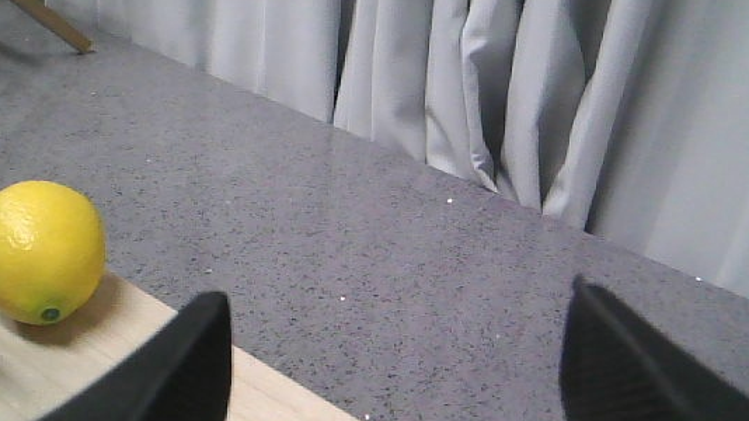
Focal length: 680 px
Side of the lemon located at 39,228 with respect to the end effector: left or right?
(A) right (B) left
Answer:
B
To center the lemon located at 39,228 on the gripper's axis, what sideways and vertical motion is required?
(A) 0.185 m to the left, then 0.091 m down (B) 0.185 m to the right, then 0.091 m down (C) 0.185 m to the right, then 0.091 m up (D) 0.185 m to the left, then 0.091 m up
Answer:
A
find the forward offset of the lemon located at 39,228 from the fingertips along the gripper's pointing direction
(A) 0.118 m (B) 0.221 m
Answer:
B
